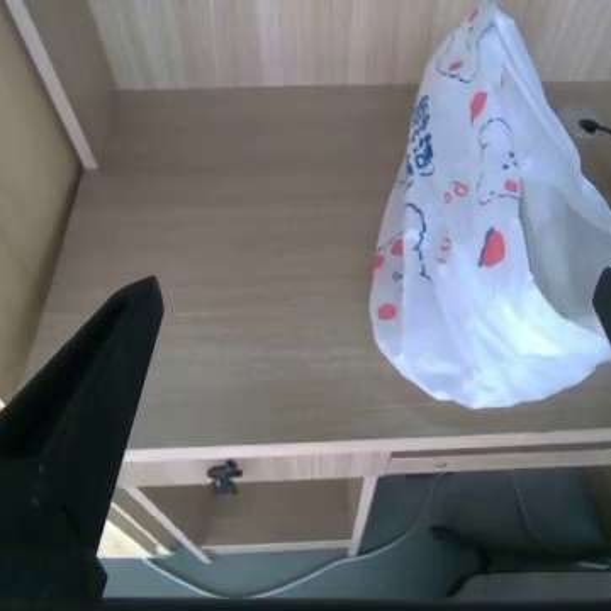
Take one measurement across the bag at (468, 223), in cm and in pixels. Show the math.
True size: about 27.4 cm
Edge pixels: (411, 121), (561, 389)
Size in pixels = sqrt((561 - 411)^2 + (389 - 121)^2) = 307 px
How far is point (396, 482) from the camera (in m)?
1.16
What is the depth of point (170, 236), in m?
0.57
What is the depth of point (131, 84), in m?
0.70
